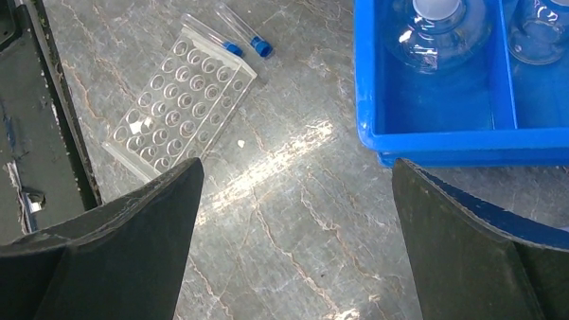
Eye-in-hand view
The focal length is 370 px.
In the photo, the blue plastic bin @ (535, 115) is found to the right of the gripper.
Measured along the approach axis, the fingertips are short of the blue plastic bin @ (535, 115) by 0.097 m.
